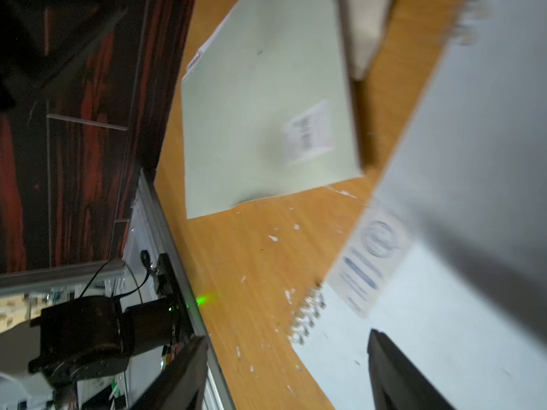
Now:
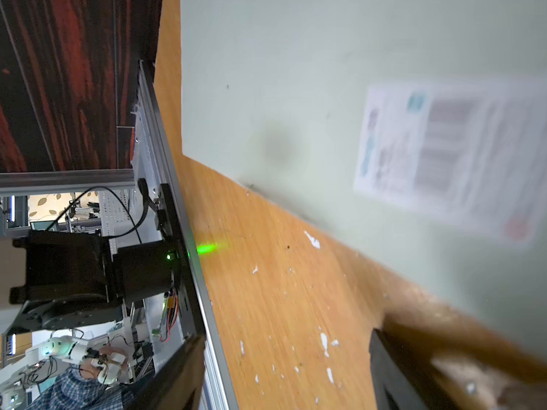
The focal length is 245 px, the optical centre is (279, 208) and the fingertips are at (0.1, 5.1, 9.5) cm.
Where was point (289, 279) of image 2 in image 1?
[265, 270]
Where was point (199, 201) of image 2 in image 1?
[197, 255]
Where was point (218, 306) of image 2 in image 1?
[216, 333]
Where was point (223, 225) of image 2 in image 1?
[217, 261]
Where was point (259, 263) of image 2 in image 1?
[245, 272]
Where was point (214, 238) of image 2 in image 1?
[211, 276]
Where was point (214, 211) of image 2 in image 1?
[210, 255]
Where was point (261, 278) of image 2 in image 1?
[248, 282]
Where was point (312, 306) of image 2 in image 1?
[279, 278]
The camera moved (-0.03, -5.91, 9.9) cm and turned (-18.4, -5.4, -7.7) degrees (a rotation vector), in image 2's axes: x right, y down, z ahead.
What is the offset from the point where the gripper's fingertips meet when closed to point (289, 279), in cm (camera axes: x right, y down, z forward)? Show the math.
Same point in image 1: (265, 270)
Lens distortion: small
Corrected for the turn = (265, 270) rotated by (18.4, 5.4, 7.7) degrees = (286, 189)
Parallax in y = 189 - 279 = -90 px
Pixels from centre = 189 - 208 = -19 px
Depth = (focal length * move down - pixels from centre * move ahead) / parallax = (245 * (-5.91) - (-19) * 9.9) / (-90) = (-1447.95 - (-188.1)) / (-90) = -1259.85 / (-90) = 14.0 cm
Right of the camera ≈ 0.5 cm
Down from the camera ≈ 3.8 cm
From the fingertips = (right, down, depth) - fingertips = (0.5, 3.8, 14.0) - (0.1, 5.1, 9.5) = (0.4, -1.3, 4.5) cm
Between the fingers? no
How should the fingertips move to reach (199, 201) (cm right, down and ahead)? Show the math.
Same point in image 1: (197, 255)
Lens distortion: small, but non-square pixels can throw off triangulation
Depth by eye ≈ 24.7 cm
Right of the camera = (x - centre x) * depth / focal length = (199 - 279) * 24.7 / 245 = -8.1 cm
Down from the camera = (y - centre y) * depth / focal length = (201 - 208) * 24.7 / 245 = -0.7 cm
From the fingertips = (right, down, depth) - fingertips = (-8.1, -0.7, 24.7) - (0.1, 5.1, 9.5) = (-8.2, -5.8, 15.2) cm
Between the fingers? no
